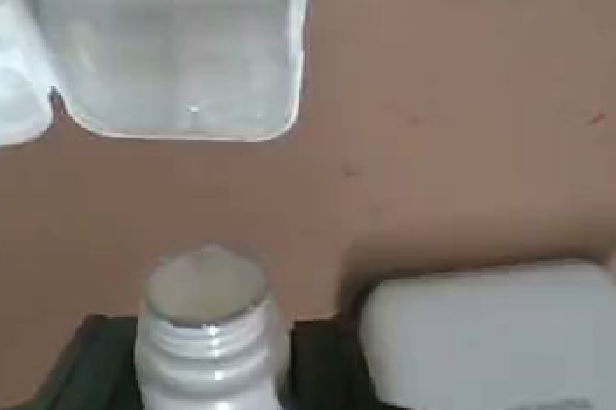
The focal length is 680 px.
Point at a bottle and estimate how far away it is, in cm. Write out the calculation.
Position in the image: (212, 337)
Edges: (139, 383), (284, 383)
Size in the image = 284 − 139 = 145 px
Physical size ≈ 2.7 cm
Distance = focal length × physical size / size in the image = 680 × 2.7 / 145 = 12.7 cm
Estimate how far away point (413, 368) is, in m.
0.329
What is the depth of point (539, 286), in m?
0.356
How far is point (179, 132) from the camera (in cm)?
22.7
